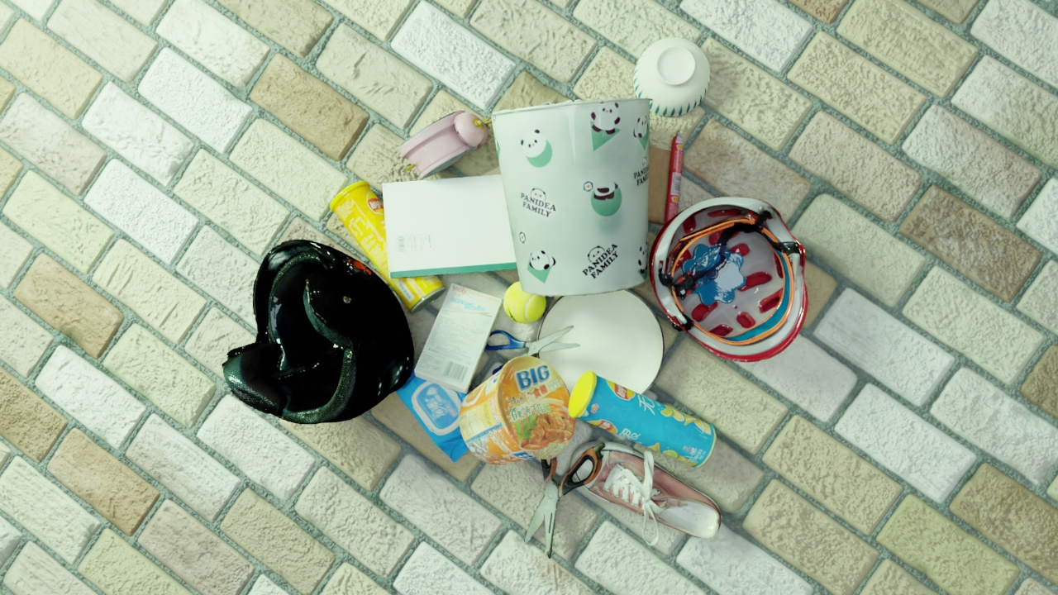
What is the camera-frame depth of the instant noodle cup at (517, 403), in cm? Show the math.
Edges: (459, 421), (575, 421)
Physical span parallel to the image plane ≈ 17.0 cm
Span in the image = 575 - 459 = 116 px
Focal length ≈ 760 px
Depth = focal length * physical span / span in the image = 760 * 17.0 / 116 = 111.4 cm
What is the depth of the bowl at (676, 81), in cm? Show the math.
Edges: (671, 37), (671, 116)
Physical span parallel to the image plane ≈ 12.0 cm
Span in the image = 116 - 37 = 79 px
Depth = focal length * physical span / span in the image = 760 * 12.0 / 79 = 115.4 cm
